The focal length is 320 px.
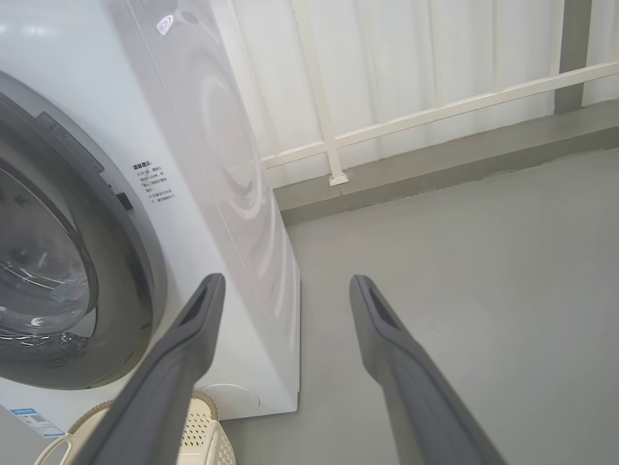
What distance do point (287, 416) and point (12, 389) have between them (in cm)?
53.4

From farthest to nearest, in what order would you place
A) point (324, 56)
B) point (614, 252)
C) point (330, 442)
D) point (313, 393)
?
point (324, 56) → point (614, 252) → point (313, 393) → point (330, 442)

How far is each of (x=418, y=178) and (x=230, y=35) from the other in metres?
0.83

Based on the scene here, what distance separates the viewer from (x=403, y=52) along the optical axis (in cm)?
118.3

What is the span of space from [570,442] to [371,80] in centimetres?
116.3

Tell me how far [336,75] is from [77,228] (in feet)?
3.65

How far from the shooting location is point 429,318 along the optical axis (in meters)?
0.70

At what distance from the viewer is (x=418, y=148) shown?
1400 mm

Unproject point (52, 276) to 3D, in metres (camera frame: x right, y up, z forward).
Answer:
(-0.386, -0.064, 0.429)

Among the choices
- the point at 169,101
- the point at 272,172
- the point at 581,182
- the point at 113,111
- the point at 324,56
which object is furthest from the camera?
the point at 272,172

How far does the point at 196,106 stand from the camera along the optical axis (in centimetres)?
41.8

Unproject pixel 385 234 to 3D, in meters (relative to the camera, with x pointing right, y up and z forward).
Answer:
(0.234, -0.008, 1.040)

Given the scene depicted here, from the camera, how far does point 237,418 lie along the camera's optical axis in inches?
21.92

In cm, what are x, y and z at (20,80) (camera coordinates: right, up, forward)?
(-28.1, 15.0, 28.4)

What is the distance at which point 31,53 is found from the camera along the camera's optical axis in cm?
27.3

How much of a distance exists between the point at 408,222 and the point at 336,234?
0.24 metres

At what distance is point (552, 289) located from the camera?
0.69m

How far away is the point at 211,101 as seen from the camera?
48.3 centimetres

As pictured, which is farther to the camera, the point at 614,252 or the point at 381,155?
the point at 381,155

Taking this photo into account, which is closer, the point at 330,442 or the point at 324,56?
the point at 330,442

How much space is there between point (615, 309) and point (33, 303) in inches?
40.81

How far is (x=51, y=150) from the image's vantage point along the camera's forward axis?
0.879 feet

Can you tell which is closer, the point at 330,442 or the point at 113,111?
the point at 113,111
